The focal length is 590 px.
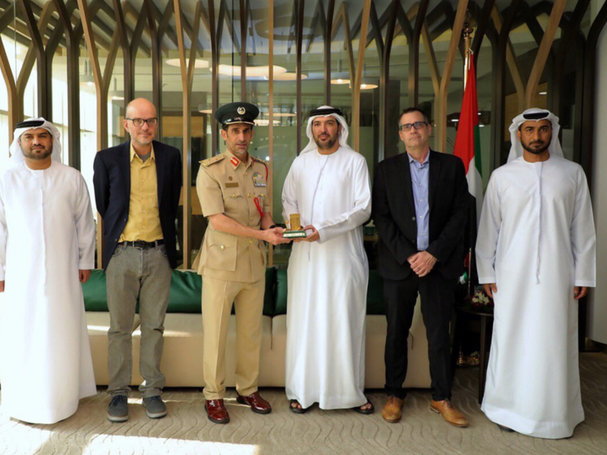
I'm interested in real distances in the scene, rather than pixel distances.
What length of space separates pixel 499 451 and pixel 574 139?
3483 millimetres

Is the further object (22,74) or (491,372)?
(22,74)

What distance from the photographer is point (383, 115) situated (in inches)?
229

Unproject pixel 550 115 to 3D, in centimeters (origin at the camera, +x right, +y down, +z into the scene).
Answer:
(153, -70, 372)

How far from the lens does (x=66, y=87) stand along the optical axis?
5.80 meters

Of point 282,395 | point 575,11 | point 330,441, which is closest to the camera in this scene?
point 330,441

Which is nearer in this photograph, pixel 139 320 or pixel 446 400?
pixel 446 400

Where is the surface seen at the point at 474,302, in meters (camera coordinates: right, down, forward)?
(1.24, 0.55, 4.36)

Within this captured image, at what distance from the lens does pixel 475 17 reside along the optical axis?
586 cm

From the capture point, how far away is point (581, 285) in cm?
367

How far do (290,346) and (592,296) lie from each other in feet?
10.7

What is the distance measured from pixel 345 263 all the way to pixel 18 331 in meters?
2.10

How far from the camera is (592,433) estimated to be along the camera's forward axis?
369 cm

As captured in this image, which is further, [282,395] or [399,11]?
[399,11]

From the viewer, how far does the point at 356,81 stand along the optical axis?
5.71 meters

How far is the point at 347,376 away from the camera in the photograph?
12.9 feet

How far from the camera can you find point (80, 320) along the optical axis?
3.85 m

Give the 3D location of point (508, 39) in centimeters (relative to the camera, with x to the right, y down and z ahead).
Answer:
(198, -182, 578)

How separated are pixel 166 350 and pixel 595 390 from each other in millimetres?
3214

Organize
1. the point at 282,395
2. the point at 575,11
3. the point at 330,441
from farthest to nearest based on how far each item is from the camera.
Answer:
the point at 575,11 > the point at 282,395 > the point at 330,441

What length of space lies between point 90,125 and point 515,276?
4.23 m

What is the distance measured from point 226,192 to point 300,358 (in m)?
1.20

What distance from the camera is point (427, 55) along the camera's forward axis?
229 inches
